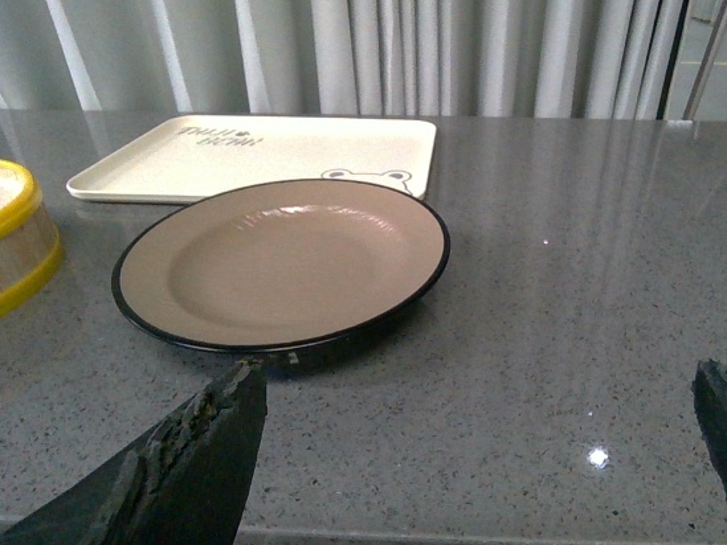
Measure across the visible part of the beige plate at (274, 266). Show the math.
Actual size ≈ 21.5 cm
Edge pixels: (113, 286), (448, 245)
Size in pixels = √((448 − 113)² + (286 − 245)²) = 337 px
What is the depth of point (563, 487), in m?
0.25
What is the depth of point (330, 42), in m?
0.76
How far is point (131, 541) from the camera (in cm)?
6.3
